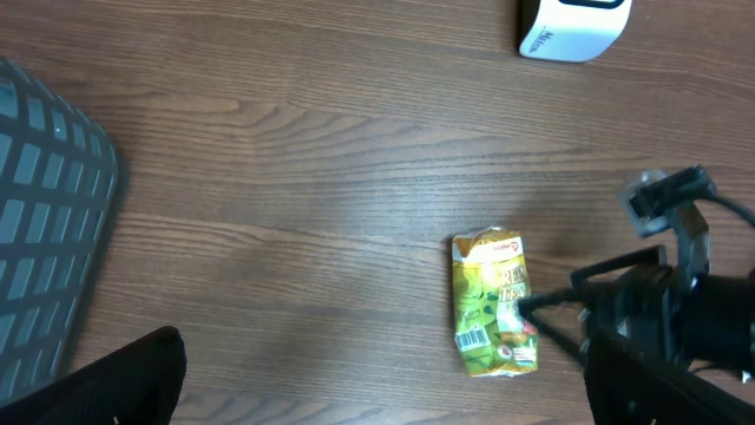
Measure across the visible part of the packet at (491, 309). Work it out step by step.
Physical size ≈ 12.9 cm
Edge pixels: (480, 231), (502, 375)
Apparent size = √((502 − 480)² + (375 − 231)²) = 146 px
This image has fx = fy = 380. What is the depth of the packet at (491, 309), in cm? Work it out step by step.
Distance = focal length × physical size / apparent size = 380 × 12.9 / 146 = 33.6 cm
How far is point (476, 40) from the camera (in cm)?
41.2
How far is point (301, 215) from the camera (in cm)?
37.8
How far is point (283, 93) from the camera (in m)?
0.387
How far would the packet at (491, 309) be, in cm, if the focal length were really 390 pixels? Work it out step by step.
Distance = focal length × physical size / apparent size = 390 × 12.9 / 146 = 34.5 cm
